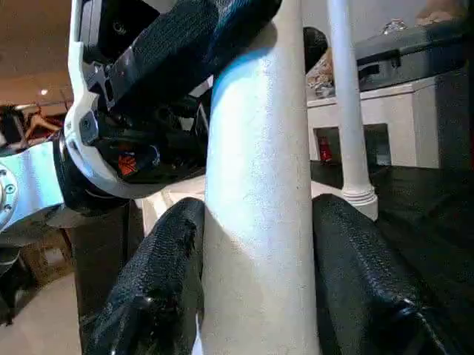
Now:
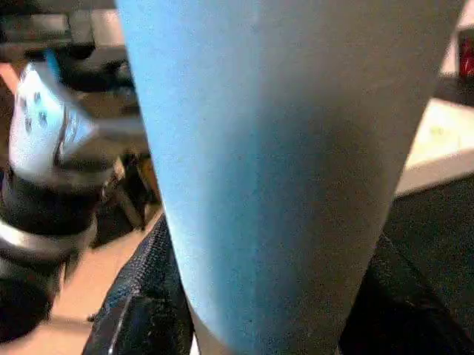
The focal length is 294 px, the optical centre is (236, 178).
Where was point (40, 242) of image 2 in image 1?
out of view
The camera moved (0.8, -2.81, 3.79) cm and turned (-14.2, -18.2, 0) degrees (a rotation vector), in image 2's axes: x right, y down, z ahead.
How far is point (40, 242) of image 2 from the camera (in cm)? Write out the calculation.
In image 1: out of view, so can't triangulate
Depth by eye ≈ 21.8 cm
